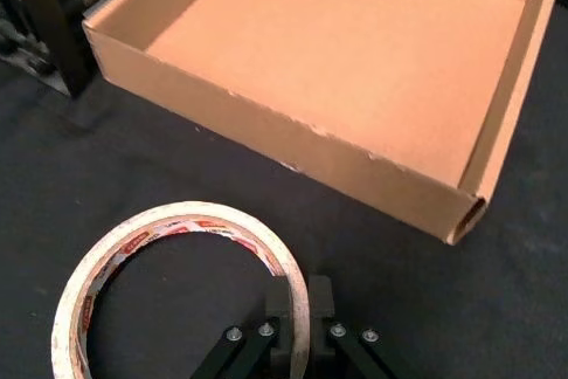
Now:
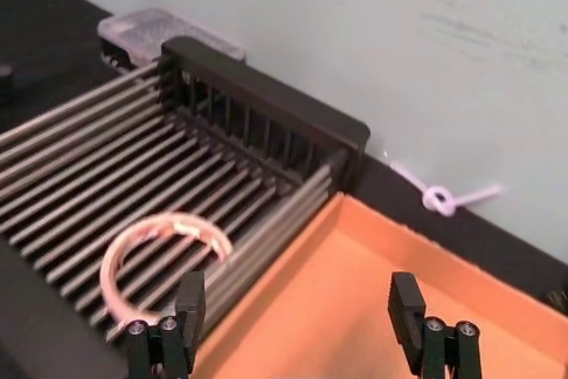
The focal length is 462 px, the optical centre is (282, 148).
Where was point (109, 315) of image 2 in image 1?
hidden
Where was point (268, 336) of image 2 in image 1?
[212, 6]
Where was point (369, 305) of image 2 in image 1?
out of view
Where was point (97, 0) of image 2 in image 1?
out of view
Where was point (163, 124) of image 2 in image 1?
out of view
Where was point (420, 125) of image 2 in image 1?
out of view
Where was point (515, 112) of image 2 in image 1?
out of view
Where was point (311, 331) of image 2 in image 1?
out of view
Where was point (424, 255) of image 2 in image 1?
out of view
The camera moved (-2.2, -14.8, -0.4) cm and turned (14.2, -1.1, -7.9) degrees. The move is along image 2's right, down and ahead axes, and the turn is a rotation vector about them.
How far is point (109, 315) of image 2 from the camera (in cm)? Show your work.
Same point in image 1: hidden, so can't triangulate
Estimated depth ≈ 30.7 cm
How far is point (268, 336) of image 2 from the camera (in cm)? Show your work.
Same point in image 1: (212, 6)
Lens distortion: small
Without the rotation = (212, 6) rotated by (-14.2, 1.1, 7.9) degrees = (236, 117)
Shift in y = 117 - 336 = -219 px
Pixels from centre = 117 - 148 = -31 px
Depth = (focal length * move down - pixels from centre * move ahead) / shift = (462 * (-14.8) - (-31) * (-0.4)) / (-219) = (-6837.6 - 12.4) / (-219) = -6850 / (-219) = 31.3 cm
